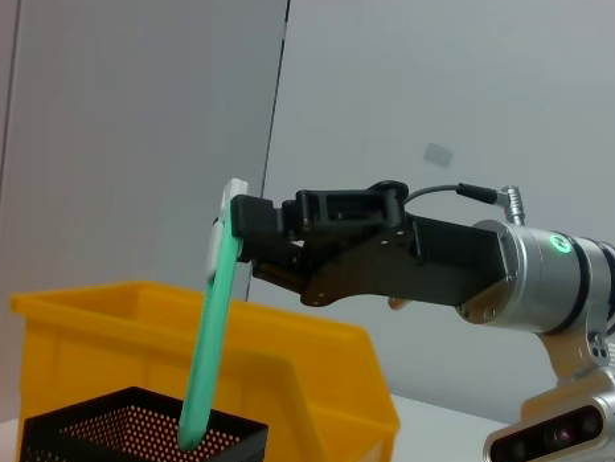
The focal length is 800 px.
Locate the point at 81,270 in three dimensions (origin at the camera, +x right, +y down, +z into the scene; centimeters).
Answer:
(-18.8, 3.3, 67.1)

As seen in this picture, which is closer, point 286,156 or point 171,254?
point 171,254

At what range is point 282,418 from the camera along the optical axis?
0.428 m

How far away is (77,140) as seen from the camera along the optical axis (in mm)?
642

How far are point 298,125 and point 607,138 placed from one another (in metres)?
0.333

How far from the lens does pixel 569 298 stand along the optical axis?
1.422 feet

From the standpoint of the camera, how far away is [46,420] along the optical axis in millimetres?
314

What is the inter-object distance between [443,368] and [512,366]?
0.074 metres

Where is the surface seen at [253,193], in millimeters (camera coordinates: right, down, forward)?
(-62, -43, 927)

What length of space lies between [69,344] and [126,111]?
0.895 ft

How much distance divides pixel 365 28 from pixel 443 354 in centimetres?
37.0

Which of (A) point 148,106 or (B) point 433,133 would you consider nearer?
(A) point 148,106

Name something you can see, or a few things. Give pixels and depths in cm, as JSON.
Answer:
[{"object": "yellow bin", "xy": [292, 380], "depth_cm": 42.2}, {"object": "knife", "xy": [208, 354], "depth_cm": 34.3}]

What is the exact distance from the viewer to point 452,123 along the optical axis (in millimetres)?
875

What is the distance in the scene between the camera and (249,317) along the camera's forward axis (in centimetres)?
57.2

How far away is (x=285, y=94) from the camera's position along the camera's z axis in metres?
0.936

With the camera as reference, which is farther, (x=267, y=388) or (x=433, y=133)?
(x=433, y=133)

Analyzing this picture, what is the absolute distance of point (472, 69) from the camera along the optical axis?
34.10 inches
